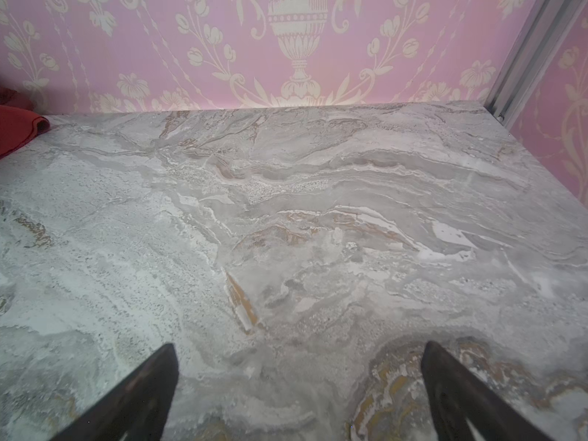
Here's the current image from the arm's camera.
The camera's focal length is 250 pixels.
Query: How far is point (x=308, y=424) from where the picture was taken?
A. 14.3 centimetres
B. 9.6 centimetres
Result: A. 14.3 centimetres
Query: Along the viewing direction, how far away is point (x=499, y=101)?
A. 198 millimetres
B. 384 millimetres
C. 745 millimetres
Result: B. 384 millimetres
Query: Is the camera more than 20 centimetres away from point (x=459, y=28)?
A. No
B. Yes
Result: B. Yes
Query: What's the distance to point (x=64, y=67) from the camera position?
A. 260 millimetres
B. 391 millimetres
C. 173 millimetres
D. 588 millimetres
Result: B. 391 millimetres
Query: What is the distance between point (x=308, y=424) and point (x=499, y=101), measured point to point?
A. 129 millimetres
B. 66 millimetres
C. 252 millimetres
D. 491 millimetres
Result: D. 491 millimetres
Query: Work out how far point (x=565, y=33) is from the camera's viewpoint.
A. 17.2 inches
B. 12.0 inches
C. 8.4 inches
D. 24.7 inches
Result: B. 12.0 inches
